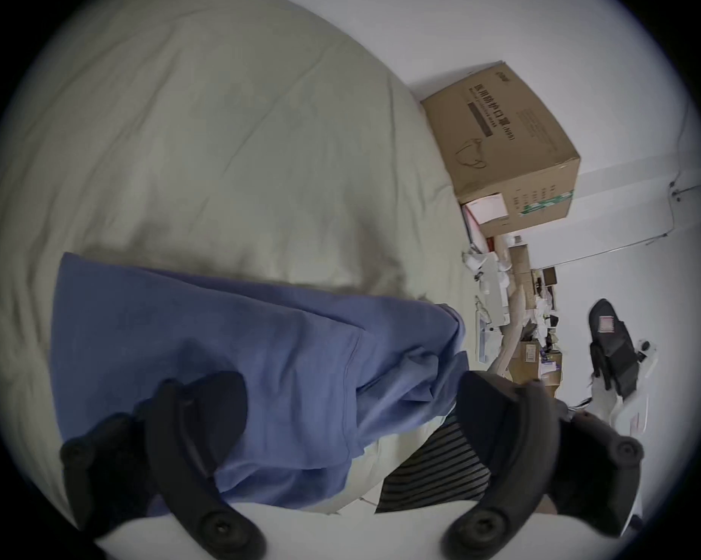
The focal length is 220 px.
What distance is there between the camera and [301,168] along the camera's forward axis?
0.471 feet

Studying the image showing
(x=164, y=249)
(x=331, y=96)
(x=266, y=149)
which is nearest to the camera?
(x=164, y=249)

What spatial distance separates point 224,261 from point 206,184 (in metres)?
0.06

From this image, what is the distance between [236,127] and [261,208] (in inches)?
3.57

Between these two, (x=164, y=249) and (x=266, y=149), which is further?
(x=266, y=149)

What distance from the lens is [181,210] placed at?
11.4 cm

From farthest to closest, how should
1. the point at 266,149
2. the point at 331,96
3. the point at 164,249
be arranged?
the point at 331,96
the point at 266,149
the point at 164,249

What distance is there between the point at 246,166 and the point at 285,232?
6.3cm

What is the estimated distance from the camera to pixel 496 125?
307 mm

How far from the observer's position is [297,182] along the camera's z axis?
0.462 feet

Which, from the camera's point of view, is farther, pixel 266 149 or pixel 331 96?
pixel 331 96

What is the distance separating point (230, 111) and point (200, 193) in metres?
0.10

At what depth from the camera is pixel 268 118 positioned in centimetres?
14.5

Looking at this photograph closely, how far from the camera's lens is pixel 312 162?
0.15 meters

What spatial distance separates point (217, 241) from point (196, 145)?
9.6 centimetres

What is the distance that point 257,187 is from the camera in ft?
0.43

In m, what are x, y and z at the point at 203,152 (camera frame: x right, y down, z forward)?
(-0.117, -0.101, 0.125)

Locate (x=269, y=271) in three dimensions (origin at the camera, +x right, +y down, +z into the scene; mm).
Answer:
(-50, -5, 126)

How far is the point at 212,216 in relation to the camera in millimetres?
119

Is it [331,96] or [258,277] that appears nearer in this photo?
[258,277]

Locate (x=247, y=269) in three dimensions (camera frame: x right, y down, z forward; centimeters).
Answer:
(-6.2, -0.6, 12.1)

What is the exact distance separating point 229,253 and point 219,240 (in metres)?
0.01

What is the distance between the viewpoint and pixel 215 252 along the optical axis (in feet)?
0.38
